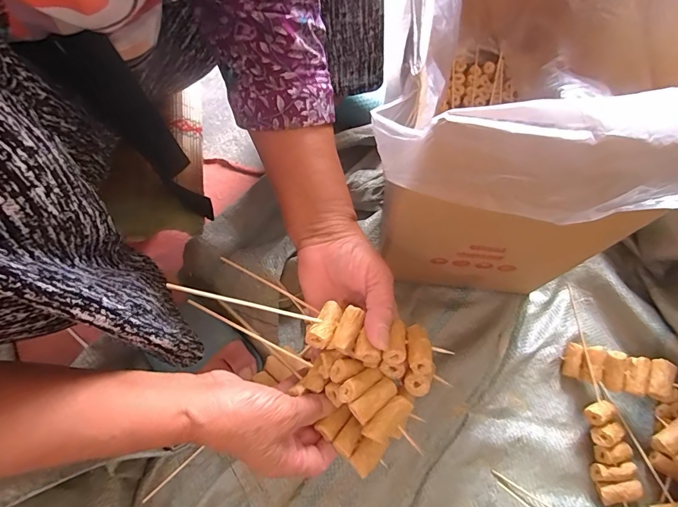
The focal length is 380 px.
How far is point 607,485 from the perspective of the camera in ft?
1.246

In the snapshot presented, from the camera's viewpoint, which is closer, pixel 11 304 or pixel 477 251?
pixel 11 304

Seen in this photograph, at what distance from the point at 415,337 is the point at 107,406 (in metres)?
0.222

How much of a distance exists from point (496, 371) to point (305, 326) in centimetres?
23.0

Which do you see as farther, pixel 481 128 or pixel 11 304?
pixel 11 304

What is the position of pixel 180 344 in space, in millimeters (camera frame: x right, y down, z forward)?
(-137, 79, 325)

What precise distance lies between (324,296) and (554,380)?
0.301 meters

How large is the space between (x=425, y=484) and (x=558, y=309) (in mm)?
265

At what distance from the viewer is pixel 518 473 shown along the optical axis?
1.312 ft

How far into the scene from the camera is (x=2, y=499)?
27.0 cm

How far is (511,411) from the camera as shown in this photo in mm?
425

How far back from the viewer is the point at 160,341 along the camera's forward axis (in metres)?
0.292

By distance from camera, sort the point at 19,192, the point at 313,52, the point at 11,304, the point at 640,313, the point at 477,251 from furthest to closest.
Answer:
the point at 640,313, the point at 477,251, the point at 313,52, the point at 11,304, the point at 19,192

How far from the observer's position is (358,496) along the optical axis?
0.389m

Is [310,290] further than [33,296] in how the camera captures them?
Yes

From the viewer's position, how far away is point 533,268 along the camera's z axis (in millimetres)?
413

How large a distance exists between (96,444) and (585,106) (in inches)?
12.92

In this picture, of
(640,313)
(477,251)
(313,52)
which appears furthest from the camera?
(640,313)

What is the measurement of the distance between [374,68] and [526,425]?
0.484 meters

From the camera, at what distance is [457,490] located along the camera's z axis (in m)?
0.388

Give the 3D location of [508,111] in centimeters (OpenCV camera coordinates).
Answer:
(8.0, -6.6, 18.1)

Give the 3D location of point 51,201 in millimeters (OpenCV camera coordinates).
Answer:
(-149, -27, 196)

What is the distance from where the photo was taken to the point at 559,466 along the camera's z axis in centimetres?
39.9
